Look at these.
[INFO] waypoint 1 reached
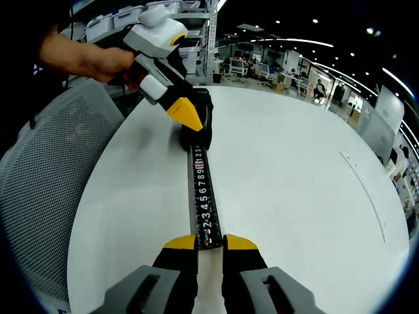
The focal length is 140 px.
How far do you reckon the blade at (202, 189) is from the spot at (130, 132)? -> Approximately 20.9 cm.
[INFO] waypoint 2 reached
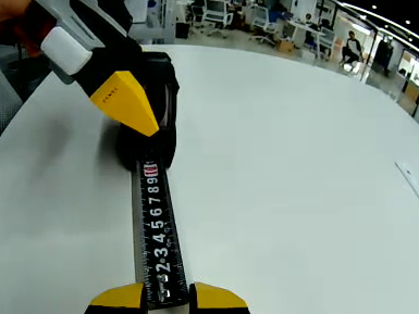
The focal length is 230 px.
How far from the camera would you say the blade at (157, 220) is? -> Approximately 14.2 cm.
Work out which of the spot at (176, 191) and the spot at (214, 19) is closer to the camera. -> The spot at (176, 191).
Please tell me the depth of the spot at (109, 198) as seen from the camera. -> Approximately 15.8 cm.
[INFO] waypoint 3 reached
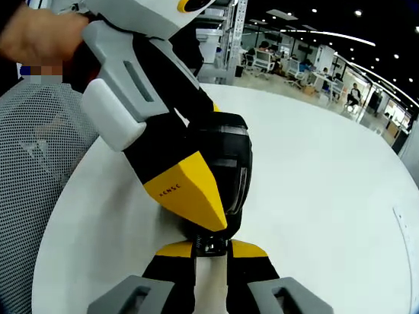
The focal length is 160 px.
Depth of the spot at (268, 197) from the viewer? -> Approximately 16.6 cm.
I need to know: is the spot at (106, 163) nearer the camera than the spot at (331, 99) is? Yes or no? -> Yes.
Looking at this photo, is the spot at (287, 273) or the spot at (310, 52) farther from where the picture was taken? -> The spot at (310, 52).
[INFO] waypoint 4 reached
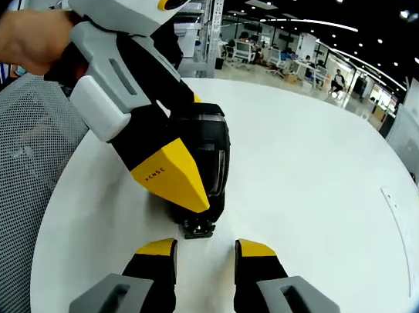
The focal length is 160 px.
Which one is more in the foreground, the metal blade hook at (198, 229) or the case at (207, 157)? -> The case.
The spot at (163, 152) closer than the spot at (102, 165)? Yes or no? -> Yes.
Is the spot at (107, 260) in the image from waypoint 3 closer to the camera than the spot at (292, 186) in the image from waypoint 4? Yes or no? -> Yes.
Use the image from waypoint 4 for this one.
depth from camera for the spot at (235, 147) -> Approximately 23.2 cm.
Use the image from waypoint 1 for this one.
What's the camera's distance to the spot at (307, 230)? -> Approximately 12.8 cm.
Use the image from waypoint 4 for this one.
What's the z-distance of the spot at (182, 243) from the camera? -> Approximately 12.5 cm.
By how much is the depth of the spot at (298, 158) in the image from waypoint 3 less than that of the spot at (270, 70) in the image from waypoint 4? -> 376.5 cm.
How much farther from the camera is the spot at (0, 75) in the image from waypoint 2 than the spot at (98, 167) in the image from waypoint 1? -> 4.2 cm.
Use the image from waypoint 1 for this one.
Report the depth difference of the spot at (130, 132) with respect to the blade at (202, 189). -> Approximately 9.7 cm.
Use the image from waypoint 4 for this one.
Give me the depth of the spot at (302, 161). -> Approximately 22.1 cm.
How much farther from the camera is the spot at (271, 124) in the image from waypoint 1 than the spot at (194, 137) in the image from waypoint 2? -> 6.3 cm.
